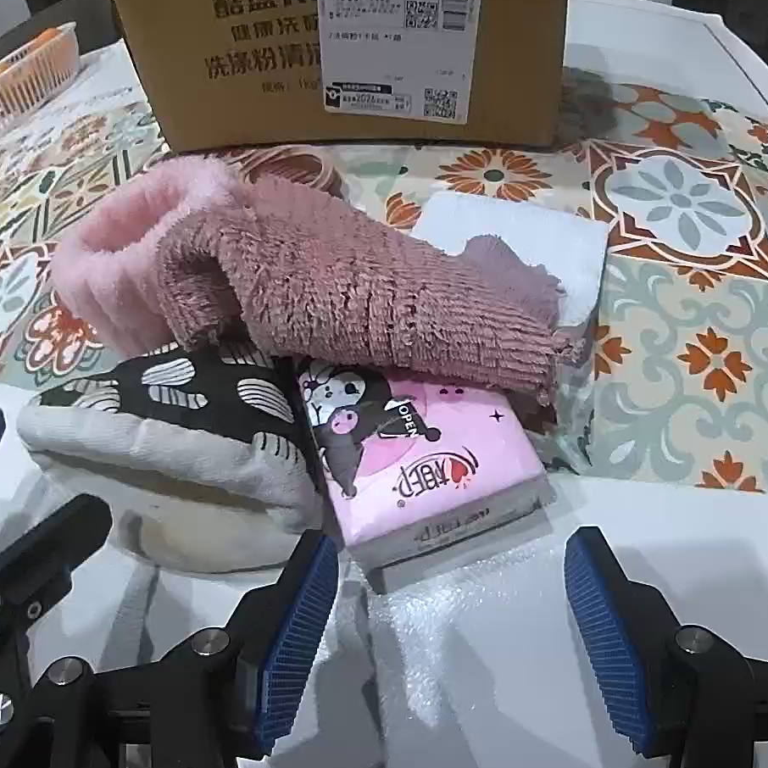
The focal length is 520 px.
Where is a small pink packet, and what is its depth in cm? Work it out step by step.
Pixel: (425, 462)
Edge pixels: (323, 470), (512, 411)
Span in pixels = √((512 − 323)² + (470 − 411)²) = 198 px
True span ≈ 4.9 cm
Distance from the camera = focal length × true span / span in pixels = 520 × 4.9 / 198 = 12.9 cm
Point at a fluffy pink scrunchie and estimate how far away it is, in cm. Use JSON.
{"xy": [104, 267], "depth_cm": 13.7}
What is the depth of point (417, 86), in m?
0.214
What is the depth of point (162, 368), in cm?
13.1
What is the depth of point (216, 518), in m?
0.129
